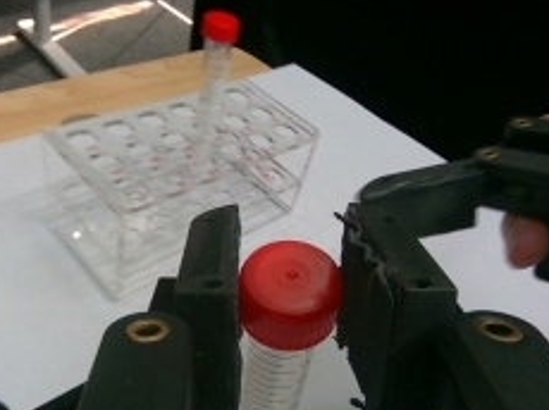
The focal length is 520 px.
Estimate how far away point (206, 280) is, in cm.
7.4
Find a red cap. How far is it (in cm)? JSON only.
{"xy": [290, 275], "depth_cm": 9.0}
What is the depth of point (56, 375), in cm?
26.3
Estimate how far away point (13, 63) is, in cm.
162.7
